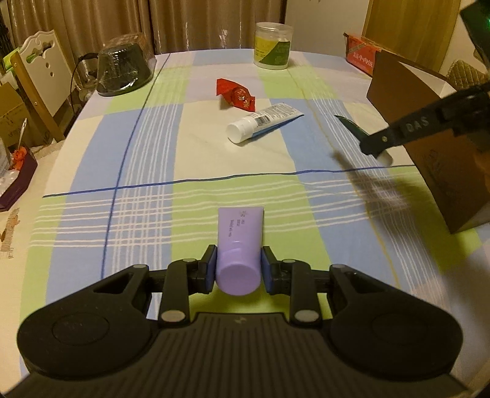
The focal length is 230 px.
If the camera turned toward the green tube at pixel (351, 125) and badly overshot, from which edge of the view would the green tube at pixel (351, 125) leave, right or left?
left
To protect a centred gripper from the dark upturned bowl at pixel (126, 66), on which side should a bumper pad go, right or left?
left
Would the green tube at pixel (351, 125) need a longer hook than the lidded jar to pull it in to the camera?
no
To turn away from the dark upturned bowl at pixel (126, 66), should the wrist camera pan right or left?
right
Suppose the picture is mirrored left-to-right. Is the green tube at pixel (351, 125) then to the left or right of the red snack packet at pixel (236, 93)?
left
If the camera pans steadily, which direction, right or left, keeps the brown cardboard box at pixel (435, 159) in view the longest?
right
